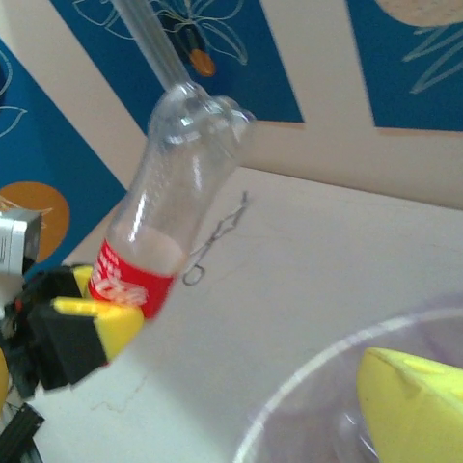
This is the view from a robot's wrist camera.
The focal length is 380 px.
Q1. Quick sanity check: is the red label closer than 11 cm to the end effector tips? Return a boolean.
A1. False

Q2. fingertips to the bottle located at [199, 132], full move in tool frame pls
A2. Right by 1.0 cm, then up by 2.5 cm, then forward by 15.3 cm

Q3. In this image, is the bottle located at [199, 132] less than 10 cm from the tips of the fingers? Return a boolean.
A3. False

